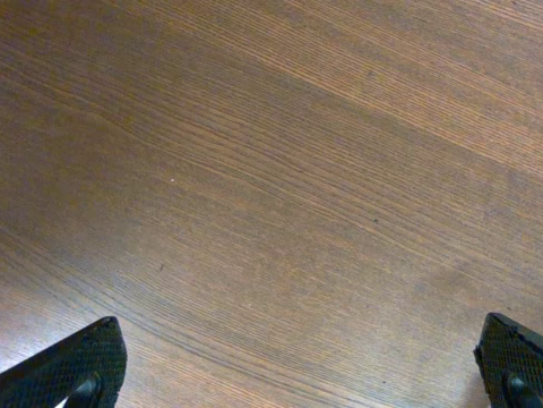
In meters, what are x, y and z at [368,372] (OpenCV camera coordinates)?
(0.089, 0.154, 0.329)

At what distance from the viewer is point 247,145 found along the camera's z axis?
0.341 m

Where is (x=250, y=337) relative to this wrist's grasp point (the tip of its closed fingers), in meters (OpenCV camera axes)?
(-0.026, 0.089, 0.247)

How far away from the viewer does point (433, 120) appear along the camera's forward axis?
32.0 cm

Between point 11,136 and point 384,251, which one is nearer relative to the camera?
point 384,251

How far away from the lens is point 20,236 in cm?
36.8

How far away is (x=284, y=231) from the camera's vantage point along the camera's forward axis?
337 mm

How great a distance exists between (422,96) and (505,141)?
85 mm

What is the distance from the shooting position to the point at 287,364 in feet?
1.107

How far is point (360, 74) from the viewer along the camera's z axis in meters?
0.327

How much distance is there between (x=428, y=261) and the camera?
12.65 inches

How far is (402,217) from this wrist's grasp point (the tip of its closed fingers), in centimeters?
25.6

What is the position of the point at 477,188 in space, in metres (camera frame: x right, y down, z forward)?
(0.187, -0.014, 0.315)

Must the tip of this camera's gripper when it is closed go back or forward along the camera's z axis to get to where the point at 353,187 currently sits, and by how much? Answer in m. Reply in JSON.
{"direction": "forward", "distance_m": 0.234}

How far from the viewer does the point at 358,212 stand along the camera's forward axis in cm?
32.9

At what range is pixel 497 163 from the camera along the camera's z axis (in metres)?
0.313

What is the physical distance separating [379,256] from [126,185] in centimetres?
24.3

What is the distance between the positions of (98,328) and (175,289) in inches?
10.60

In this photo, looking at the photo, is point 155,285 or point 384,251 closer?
point 384,251

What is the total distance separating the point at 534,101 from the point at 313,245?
0.238 m

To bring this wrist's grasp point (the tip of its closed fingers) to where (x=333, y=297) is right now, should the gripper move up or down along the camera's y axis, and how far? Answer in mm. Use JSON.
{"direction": "down", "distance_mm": 51}

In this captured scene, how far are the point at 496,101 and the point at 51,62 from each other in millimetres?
413

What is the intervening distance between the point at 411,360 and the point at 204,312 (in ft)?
0.641

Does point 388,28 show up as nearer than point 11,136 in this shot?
Yes

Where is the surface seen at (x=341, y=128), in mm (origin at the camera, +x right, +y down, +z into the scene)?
(64, -68, 330)
